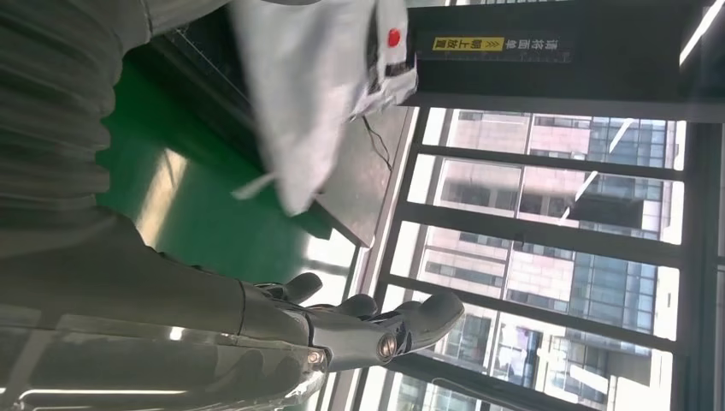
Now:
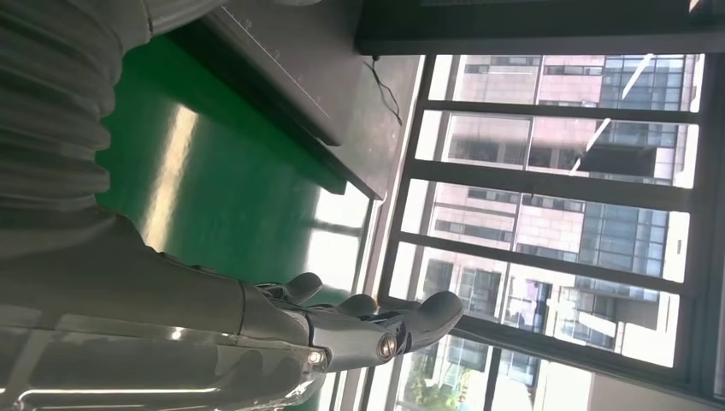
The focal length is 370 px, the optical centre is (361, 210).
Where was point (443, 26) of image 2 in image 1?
[432, 82]
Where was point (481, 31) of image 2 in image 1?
[469, 90]
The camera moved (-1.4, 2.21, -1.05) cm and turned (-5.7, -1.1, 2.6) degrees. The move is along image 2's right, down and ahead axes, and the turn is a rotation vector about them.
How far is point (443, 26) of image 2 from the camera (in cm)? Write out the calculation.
Match in image 1: (432, 82)
Lens distortion: small
Corrected for the turn = (432, 82) rotated by (5.7, 1.1, -2.6) degrees = (435, 35)
Parallax in y = 35 - 26 = 9 px, too small to triangulate
Depth by eye ≈ 57.1 cm
